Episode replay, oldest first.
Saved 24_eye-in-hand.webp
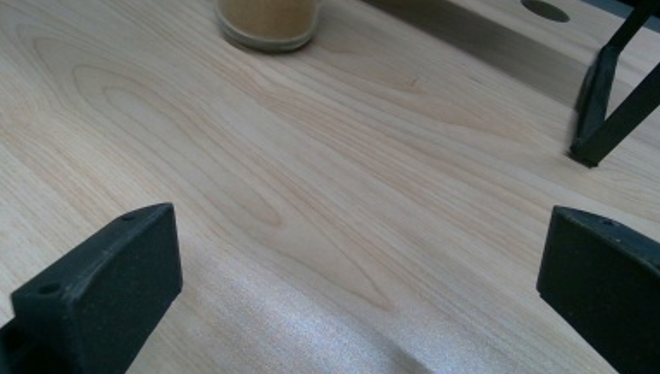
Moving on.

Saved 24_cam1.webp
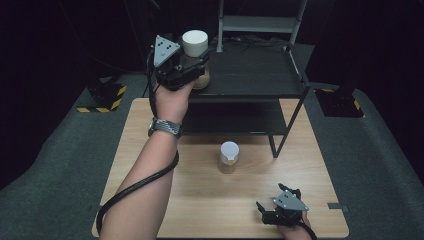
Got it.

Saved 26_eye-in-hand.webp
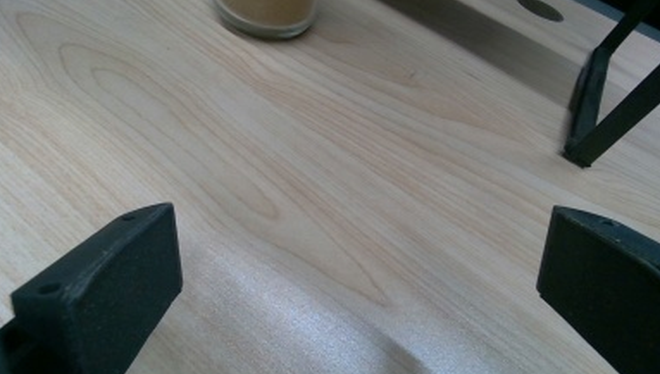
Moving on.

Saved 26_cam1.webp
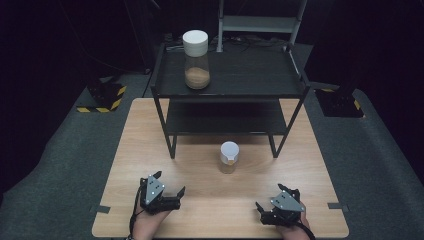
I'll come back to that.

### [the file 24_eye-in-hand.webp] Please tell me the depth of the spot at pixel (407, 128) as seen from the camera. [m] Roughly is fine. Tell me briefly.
Its depth is about 0.15 m.

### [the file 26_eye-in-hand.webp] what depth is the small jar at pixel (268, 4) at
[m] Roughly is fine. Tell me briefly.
About 0.15 m.

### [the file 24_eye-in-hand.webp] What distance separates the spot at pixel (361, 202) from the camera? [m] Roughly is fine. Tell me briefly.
Depth: 0.12 m.

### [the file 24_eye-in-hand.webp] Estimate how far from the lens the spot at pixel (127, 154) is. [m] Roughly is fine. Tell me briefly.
Around 0.11 m.

